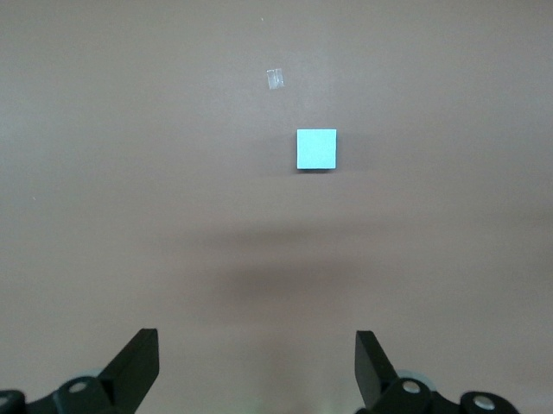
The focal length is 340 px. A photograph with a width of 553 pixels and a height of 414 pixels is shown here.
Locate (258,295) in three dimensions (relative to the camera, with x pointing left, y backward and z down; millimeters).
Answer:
(38, -615, 156)

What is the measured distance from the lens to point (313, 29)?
525 mm

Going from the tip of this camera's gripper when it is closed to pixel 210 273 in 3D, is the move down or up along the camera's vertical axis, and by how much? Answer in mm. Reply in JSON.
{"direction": "down", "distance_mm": 53}

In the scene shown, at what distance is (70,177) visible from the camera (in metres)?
0.581

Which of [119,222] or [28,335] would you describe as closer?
[119,222]

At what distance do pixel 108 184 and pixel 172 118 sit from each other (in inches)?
6.42

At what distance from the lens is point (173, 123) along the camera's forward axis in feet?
1.834

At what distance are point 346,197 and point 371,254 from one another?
0.114 meters

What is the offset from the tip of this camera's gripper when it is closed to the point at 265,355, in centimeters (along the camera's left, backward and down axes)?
(1.6, -47.5, 21.6)

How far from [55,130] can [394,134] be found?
1.879ft

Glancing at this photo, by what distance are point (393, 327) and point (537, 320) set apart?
0.262 m

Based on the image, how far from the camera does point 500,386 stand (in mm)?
640

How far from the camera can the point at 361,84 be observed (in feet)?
1.772

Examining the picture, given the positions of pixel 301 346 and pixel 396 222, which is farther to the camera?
pixel 301 346

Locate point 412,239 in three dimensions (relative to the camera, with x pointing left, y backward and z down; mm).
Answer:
(-234, -587, 50)

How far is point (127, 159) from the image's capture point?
0.573m

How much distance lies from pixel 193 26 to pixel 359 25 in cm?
26.3

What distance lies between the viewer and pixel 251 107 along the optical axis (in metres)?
0.551

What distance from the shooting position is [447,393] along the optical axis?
2.118 ft

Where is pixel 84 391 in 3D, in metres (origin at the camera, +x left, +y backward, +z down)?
(0.060, -0.103, 0.056)

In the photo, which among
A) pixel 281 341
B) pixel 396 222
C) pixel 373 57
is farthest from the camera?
pixel 281 341

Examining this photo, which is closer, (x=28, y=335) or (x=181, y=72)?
(x=181, y=72)

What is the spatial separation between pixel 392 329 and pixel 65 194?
2.106 feet

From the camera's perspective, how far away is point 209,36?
53.1cm

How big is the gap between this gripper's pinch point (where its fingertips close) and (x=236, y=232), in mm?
435

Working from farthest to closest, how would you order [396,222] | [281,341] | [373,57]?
1. [281,341]
2. [396,222]
3. [373,57]

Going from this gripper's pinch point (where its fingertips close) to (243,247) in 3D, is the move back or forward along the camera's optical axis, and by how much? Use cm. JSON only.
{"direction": "forward", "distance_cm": 43.4}
